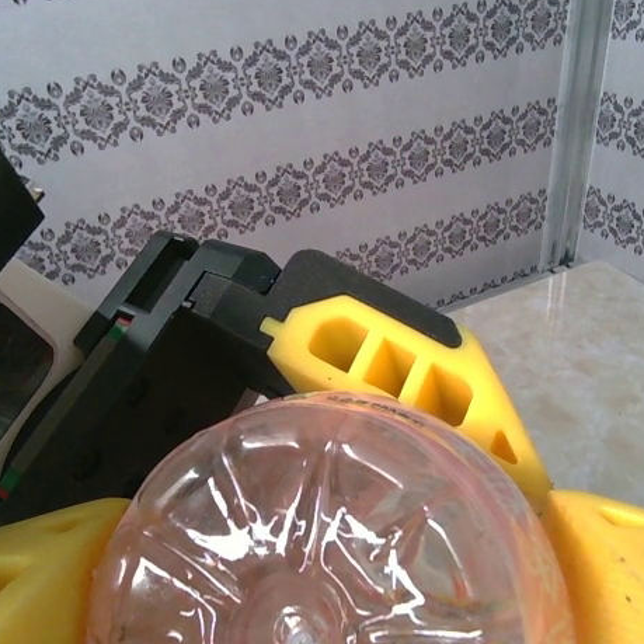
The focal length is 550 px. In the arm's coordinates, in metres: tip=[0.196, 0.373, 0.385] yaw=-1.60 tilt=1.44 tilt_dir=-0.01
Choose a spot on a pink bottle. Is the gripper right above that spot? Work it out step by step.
Pink bottle: at (323, 518)
Going straight down, the gripper lands at: (337, 521)
Gap right in the picture ≈ -0.001 m
Gap up in the picture ≈ -0.007 m
Picture right, in the arm's axes = (cos(yaw), sin(yaw)) = (cos(-1.60), sin(-1.60)) = (-0.029, -1.000)
Picture up, in the arm's axes = (-sin(yaw), cos(yaw)) = (1.000, -0.029)
Move = gap right * picture right + gap up * picture up = -0.001 * (-0.029, -1.000) + (-0.007) * (1.000, -0.029) = (-0.007, 0.001) m
New position = tip + move = (0.196, 0.373) + (-0.007, 0.001) = (0.189, 0.374) m
Distance to move = sqrt((-0.007)^2 + 0.001^2) = 0.007 m
Lined up (within 0.02 m)? 0.007 < 0.02, so yes
